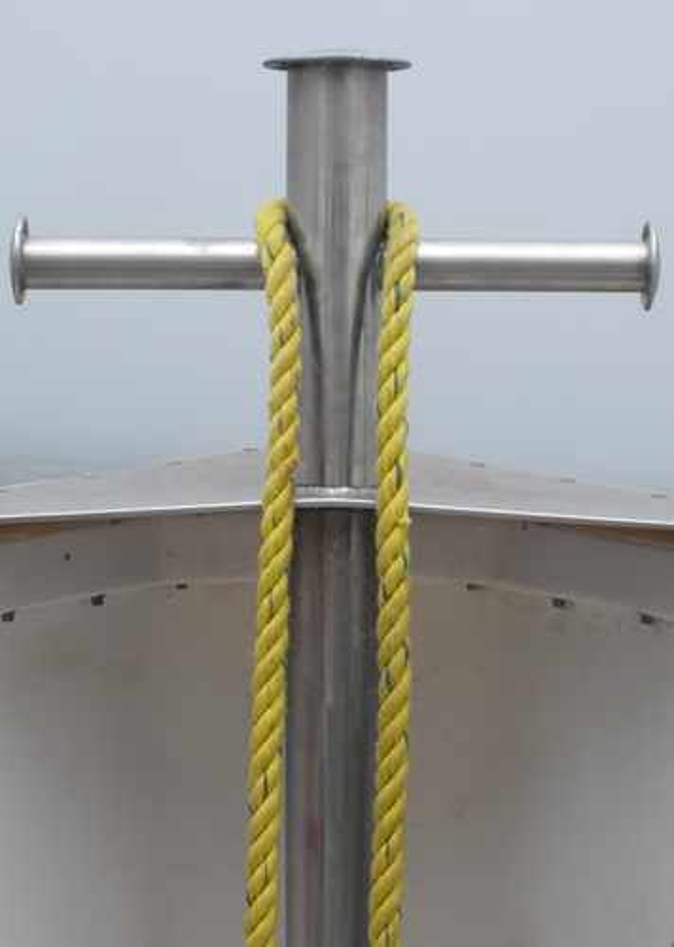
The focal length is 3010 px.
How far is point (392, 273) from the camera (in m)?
1.95
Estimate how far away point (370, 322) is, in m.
1.99
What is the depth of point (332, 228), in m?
1.98
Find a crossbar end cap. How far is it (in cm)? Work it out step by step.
Pixel: (17, 260)
Endpoints: (17, 303), (19, 218)
Size in the image = √((19 - 17)² + (303 - 218)²) = 85 px
Actual size ≈ 5.5 cm
Depth = focal length × actual size / size in the image = 3010 × 5.5 / 85 = 194.8 cm
